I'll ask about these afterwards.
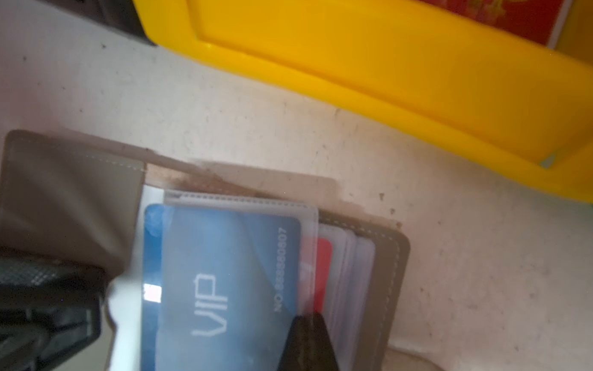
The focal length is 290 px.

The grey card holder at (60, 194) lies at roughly 4.7 inches from the camera.
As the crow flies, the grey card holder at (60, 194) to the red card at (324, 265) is 4.3 inches.
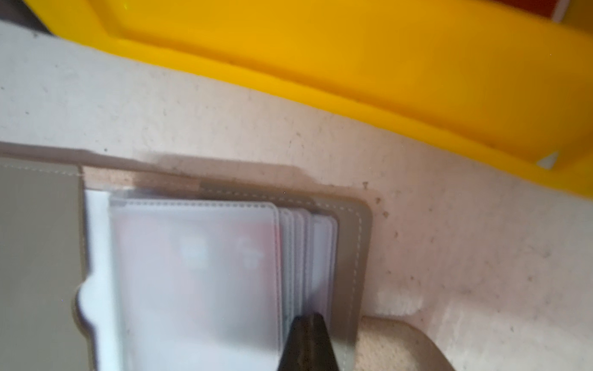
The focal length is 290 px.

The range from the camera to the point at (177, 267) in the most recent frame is 3.9 inches.
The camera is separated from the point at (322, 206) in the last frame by 3.7 inches.
